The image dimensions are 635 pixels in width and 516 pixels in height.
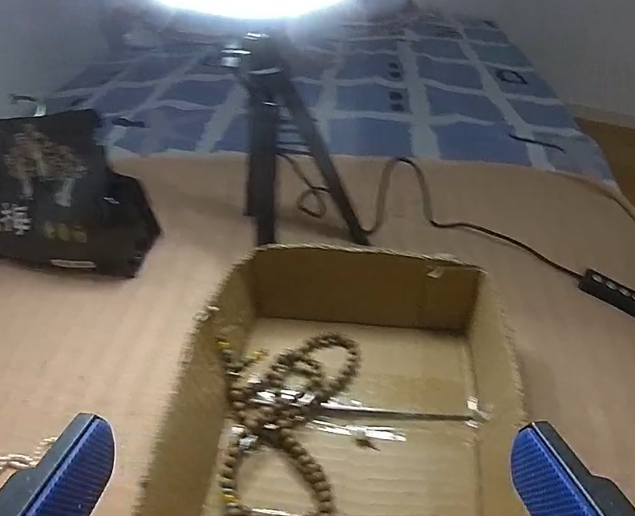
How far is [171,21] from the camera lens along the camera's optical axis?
1017 millimetres

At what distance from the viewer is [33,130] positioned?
1.136 ft

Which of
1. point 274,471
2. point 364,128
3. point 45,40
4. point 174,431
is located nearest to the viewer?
point 174,431

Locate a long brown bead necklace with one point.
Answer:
(289,441)

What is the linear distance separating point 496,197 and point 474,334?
22.7cm

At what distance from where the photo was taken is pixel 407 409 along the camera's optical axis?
29.5 cm

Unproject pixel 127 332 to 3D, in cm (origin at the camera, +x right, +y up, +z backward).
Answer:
(-14.6, -5.6, -35.7)

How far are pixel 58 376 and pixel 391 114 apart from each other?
565 millimetres

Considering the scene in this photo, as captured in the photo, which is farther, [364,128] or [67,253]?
[364,128]

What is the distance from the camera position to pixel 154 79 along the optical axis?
862mm

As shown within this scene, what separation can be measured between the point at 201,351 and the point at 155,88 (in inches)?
27.24

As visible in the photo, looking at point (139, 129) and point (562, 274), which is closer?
point (562, 274)

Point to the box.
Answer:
(501, 361)

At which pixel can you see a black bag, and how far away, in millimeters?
[32, 201], 387 millimeters

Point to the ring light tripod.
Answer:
(273,137)

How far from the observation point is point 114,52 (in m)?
1.07

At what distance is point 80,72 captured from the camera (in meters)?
0.99

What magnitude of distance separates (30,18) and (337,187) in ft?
2.69

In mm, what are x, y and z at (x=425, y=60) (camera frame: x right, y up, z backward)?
(218, 400, -925)

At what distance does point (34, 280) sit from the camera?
15.96 inches

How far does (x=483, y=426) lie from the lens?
27.0 centimetres
